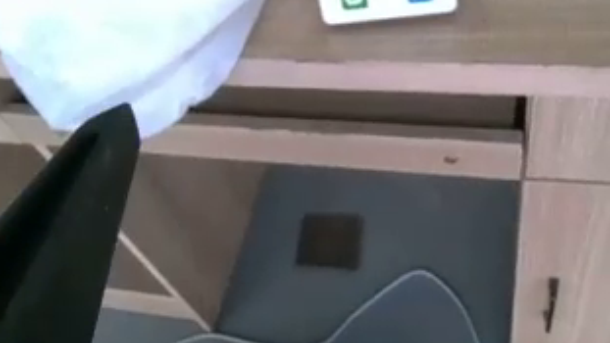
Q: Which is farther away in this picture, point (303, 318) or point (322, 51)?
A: That's point (303, 318).
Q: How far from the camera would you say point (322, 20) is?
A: Around 484 mm.
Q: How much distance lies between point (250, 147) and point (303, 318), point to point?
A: They're about 597 mm apart.
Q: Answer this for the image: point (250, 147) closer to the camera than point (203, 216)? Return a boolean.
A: True
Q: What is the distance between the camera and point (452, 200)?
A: 1188 mm, roughly.
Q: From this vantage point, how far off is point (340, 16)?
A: 456 mm or so.
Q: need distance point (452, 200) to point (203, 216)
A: Straight line: 460 mm.
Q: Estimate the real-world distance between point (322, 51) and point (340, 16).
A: Approximately 29 mm.
